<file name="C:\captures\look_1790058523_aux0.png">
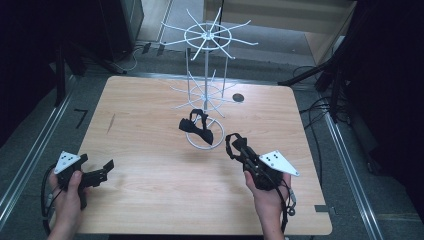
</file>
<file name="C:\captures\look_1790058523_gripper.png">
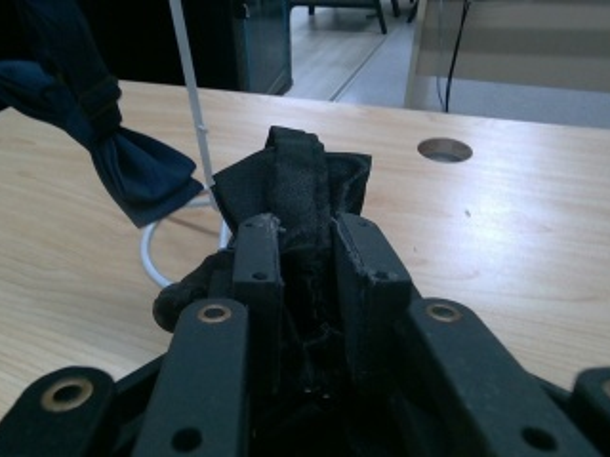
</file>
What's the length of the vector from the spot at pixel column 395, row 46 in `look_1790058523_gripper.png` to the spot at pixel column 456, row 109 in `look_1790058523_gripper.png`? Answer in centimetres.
100.5 cm

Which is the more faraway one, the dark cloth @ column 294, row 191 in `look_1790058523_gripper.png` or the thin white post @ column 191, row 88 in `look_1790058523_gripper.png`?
the thin white post

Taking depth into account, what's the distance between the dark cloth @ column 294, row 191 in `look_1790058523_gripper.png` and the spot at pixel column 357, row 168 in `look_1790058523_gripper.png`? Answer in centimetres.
2.9 cm

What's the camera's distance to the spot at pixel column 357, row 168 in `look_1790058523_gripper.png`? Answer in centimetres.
13.0 cm

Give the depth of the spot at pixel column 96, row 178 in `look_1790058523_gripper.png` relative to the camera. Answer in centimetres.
37.9 cm

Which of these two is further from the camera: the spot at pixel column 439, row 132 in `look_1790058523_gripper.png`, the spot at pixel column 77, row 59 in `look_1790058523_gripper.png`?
the spot at pixel column 439, row 132 in `look_1790058523_gripper.png`

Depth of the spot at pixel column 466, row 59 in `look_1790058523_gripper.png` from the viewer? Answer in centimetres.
139.0 cm

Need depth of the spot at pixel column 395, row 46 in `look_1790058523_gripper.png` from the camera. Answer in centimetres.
278.7 cm

